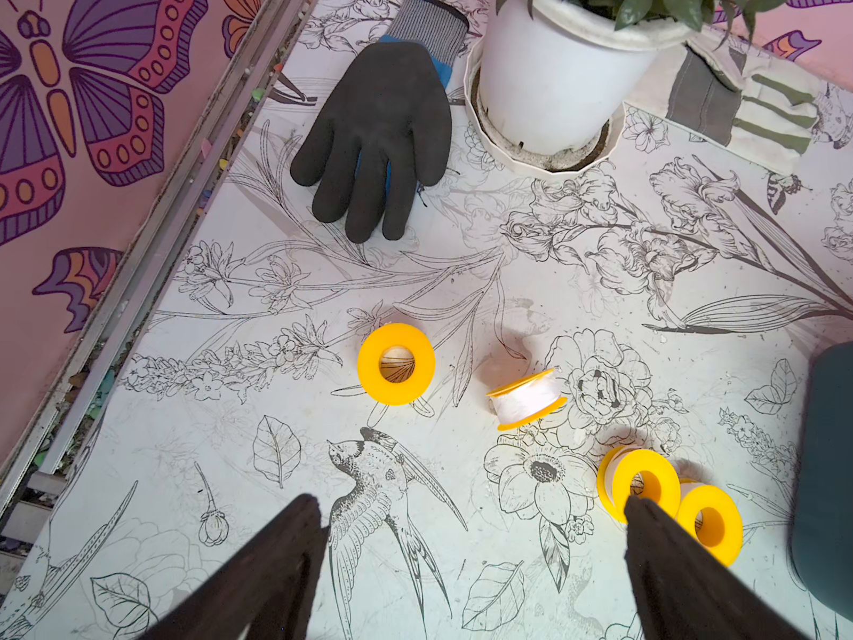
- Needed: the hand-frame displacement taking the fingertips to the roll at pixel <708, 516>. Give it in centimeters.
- right: 19.3 cm, down: 18.8 cm and forward: 13.3 cm
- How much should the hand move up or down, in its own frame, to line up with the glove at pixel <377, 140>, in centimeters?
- up: 7.2 cm
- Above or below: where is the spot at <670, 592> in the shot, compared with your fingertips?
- below
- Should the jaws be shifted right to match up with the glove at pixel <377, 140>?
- no
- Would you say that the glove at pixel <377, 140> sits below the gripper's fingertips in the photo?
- no
